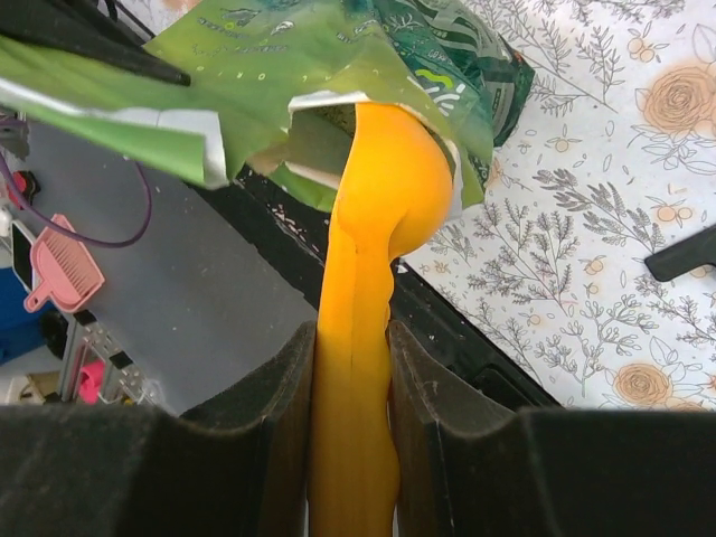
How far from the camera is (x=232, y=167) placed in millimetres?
177

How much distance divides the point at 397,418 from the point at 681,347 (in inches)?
13.33

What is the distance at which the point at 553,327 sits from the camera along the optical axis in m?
0.38

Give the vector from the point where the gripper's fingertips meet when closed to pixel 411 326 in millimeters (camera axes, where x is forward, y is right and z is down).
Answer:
(309, 56, 36)

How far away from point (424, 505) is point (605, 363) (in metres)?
0.37

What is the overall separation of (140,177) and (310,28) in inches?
18.31

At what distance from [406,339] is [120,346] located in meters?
0.79

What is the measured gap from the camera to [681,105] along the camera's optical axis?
0.30m

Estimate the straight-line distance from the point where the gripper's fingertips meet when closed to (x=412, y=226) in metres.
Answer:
0.04

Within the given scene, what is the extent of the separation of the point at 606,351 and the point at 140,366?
711 millimetres

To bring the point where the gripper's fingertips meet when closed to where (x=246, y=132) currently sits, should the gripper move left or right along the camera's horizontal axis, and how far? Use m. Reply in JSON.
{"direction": "left", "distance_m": 0.048}

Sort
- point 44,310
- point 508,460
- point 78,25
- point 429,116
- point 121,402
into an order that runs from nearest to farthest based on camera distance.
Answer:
point 508,460
point 429,116
point 78,25
point 121,402
point 44,310

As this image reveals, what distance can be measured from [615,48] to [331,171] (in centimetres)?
23.9

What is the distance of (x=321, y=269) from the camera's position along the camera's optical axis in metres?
0.49

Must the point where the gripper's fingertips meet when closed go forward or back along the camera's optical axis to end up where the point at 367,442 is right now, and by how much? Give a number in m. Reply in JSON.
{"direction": "back", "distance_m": 0.034}

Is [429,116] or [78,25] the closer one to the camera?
[429,116]

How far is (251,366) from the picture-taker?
1.982ft

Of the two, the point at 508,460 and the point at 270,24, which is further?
the point at 270,24

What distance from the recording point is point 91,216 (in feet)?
2.28

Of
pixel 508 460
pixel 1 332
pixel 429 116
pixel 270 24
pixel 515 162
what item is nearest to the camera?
pixel 508 460

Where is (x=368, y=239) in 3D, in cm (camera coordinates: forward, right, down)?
(15.0, 0.3, -1.1)

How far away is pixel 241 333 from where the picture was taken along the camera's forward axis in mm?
595

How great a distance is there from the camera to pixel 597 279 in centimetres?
35.4

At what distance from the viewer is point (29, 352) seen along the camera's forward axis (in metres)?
2.05

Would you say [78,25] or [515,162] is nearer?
[78,25]

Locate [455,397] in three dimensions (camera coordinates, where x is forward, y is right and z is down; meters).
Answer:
(0.083, 0.018, 0.023)

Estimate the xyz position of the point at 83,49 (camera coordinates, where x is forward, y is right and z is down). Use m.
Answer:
(0.195, -0.123, -0.100)
